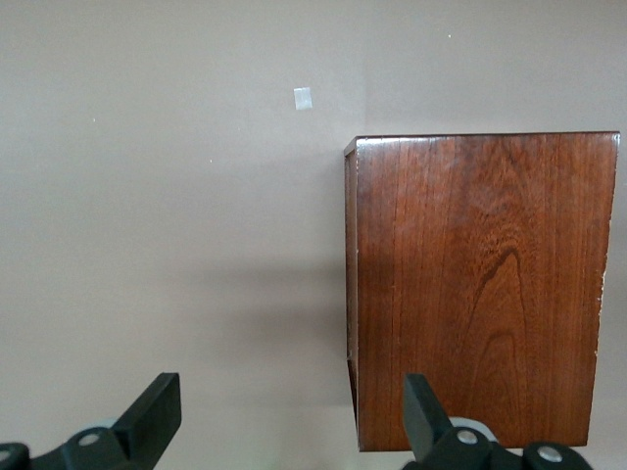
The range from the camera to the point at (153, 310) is 0.61 m.
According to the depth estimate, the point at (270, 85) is 0.55 m from the camera.
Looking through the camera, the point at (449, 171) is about 0.37 m away.
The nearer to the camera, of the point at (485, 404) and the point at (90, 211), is the point at (485, 404).
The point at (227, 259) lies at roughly 0.60 m from the camera.
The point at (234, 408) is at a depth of 0.64 m.
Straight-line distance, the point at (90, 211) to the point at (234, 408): 0.40 m.
